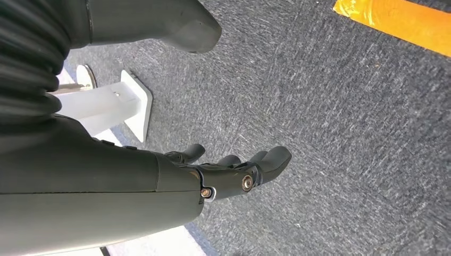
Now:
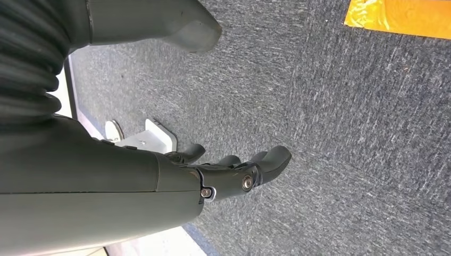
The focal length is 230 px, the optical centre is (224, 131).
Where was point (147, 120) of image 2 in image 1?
[123, 71]
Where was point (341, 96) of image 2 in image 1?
[315, 81]
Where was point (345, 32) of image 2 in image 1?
[332, 18]
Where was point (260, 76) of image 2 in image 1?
[244, 46]
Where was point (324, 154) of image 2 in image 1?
[290, 132]
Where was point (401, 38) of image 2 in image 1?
[379, 35]
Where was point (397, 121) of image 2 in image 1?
[358, 112]
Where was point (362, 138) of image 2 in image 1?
[326, 123]
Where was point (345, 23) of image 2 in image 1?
[334, 9]
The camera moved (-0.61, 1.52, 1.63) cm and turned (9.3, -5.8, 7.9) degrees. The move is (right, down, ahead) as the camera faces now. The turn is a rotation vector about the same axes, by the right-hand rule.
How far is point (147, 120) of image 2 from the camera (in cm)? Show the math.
In image 1: (123, 71)
Lens distortion: small
With the camera's turn undone = (123, 71) rotated by (-9.3, 5.8, -7.9) degrees = (147, 123)
Shift in y = 123 − 120 = 3 px, too small to triangulate
Depth by eye ≈ 122.3 cm
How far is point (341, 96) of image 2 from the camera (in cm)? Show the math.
In image 1: (315, 81)
Lens distortion: small
With the camera's turn undone = (315, 81) rotated by (-9.3, 5.8, -7.9) degrees = (335, 104)
Shift in y = 104 − 96 = 8 px, too small to triangulate
Depth by eye ≈ 52.3 cm
